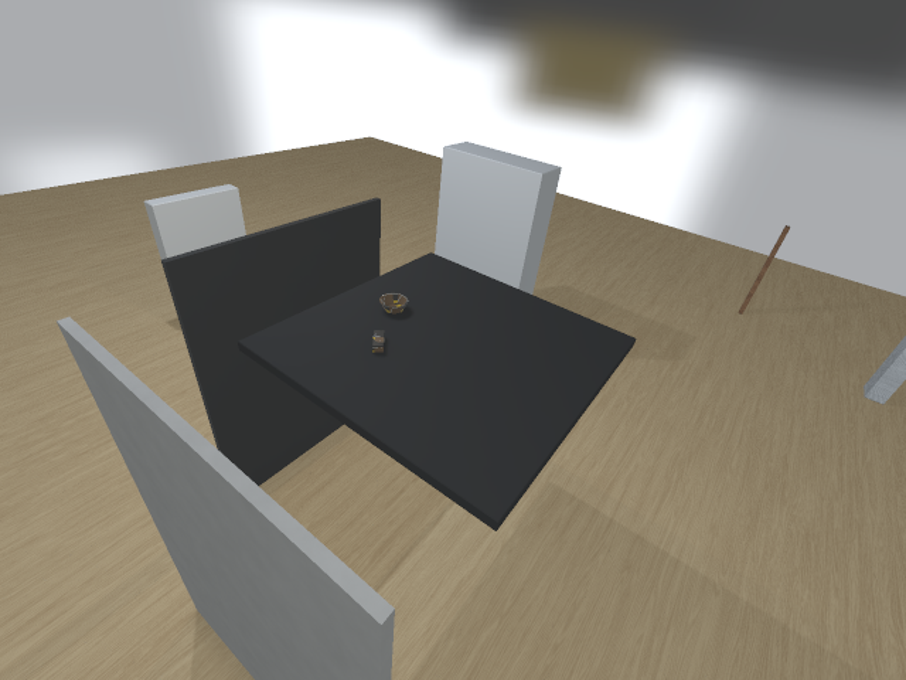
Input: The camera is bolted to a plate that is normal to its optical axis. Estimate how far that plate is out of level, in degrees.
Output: About 55°.
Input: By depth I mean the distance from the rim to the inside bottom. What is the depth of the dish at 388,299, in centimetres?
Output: About 2.6 centimetres.
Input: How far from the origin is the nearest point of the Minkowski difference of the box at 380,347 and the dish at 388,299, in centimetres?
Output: About 10.1 centimetres.
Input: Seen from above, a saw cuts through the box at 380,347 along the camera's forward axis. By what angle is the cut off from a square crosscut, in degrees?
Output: About 85°.
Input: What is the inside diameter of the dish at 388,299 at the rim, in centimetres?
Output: About 7.5 centimetres.
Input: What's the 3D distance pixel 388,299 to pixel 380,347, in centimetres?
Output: About 23.5 centimetres.
